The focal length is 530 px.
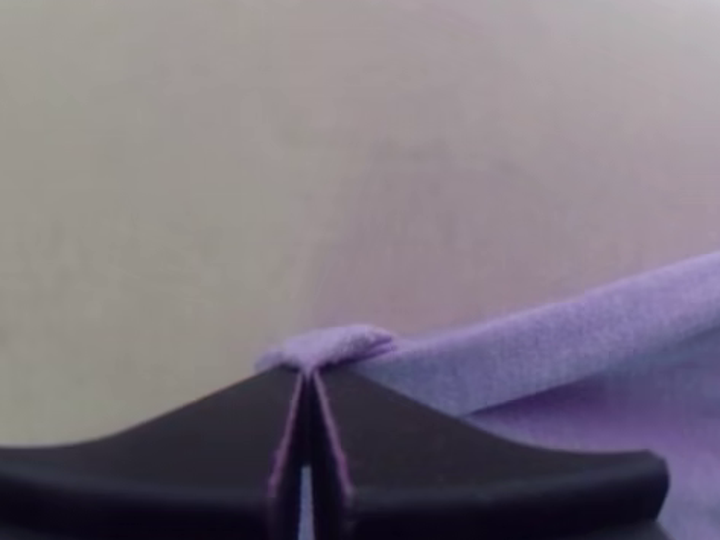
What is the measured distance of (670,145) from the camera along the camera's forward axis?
207mm

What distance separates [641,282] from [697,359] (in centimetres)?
4.3

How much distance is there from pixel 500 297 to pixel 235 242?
3.39 inches

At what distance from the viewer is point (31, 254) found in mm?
131

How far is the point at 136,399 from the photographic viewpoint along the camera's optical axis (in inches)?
5.25

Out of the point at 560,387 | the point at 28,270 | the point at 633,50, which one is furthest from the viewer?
the point at 633,50

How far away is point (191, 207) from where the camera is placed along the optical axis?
146 mm

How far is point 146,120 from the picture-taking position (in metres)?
0.147

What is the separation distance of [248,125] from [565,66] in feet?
0.441

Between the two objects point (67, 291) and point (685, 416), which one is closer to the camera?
point (67, 291)

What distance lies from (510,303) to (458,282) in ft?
0.067

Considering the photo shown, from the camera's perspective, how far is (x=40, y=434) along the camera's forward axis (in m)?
0.124

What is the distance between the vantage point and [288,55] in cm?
16.3

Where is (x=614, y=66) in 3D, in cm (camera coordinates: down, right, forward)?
(-9.0, 11.8, 20.6)

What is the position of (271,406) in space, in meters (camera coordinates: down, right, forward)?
(0.021, -0.013, 0.077)

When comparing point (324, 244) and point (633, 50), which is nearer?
point (324, 244)

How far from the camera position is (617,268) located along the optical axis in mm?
185

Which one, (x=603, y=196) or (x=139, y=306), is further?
(x=603, y=196)

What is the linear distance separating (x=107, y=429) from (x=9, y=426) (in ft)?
0.100

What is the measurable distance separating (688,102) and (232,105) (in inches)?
8.69

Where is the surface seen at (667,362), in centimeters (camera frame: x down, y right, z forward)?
(3.6, 11.7, 17.2)

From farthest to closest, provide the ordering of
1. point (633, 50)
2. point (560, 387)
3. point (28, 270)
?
1. point (633, 50)
2. point (560, 387)
3. point (28, 270)

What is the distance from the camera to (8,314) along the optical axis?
0.126m
